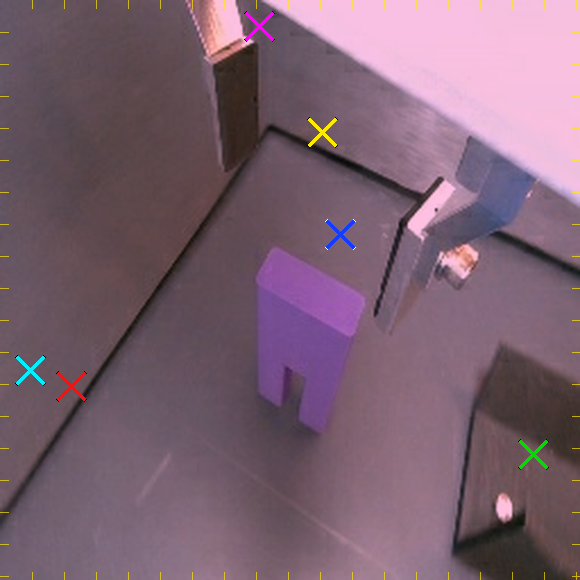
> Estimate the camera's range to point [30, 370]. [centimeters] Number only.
22.4
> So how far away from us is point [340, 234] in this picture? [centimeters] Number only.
33.2
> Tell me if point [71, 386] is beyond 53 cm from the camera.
no
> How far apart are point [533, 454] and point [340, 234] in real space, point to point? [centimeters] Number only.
19.4
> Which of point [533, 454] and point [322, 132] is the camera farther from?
point [322, 132]
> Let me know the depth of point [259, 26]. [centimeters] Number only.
38.5
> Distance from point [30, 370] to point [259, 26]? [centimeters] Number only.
33.1
